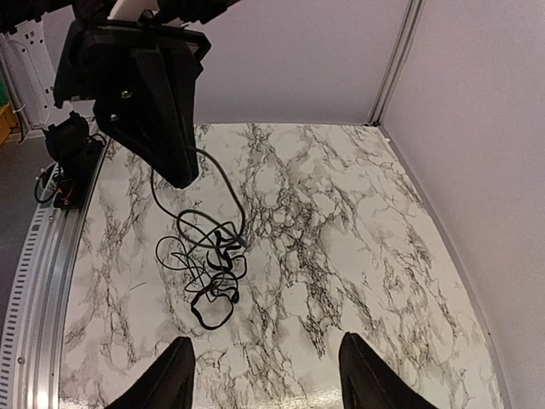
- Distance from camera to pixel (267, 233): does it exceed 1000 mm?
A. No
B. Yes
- A.
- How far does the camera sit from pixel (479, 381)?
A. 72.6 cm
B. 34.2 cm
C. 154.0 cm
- B.
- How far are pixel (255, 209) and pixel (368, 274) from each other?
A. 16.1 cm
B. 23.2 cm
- B.
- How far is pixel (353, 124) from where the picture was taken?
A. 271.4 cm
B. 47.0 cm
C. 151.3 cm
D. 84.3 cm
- D.
